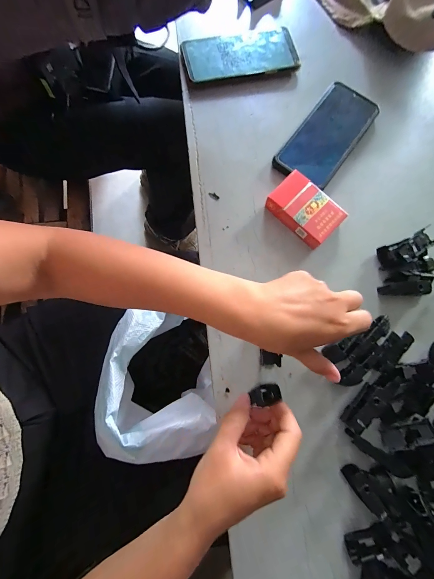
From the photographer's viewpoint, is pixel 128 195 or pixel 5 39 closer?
pixel 5 39

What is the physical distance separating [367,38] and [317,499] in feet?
2.094

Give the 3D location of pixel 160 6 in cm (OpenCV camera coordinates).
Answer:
(-4.7, -23.6, 20.8)

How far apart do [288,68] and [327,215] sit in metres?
0.237

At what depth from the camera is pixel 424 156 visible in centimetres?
37.2

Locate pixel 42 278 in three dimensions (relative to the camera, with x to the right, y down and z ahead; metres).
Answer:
(-0.144, -0.009, 0.207)

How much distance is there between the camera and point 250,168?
345mm

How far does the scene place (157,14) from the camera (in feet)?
0.701

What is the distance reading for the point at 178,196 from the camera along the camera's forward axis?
65.9 cm

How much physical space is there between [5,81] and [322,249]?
570 millimetres

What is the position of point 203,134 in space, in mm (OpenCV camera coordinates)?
(-19, -215, 347)

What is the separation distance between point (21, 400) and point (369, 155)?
57.8cm

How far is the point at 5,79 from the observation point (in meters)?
0.408

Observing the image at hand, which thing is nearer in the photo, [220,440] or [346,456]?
[220,440]

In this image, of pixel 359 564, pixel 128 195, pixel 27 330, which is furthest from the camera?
pixel 128 195

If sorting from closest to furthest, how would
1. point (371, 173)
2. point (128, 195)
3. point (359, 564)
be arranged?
point (359, 564), point (371, 173), point (128, 195)

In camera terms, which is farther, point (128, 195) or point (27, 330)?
point (128, 195)

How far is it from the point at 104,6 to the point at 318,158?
270mm

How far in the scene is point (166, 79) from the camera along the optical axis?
51.5 centimetres

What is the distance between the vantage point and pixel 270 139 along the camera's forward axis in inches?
13.78

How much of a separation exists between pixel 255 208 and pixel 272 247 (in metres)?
0.057

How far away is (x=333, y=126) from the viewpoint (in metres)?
0.350

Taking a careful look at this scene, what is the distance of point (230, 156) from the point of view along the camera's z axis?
0.346 metres
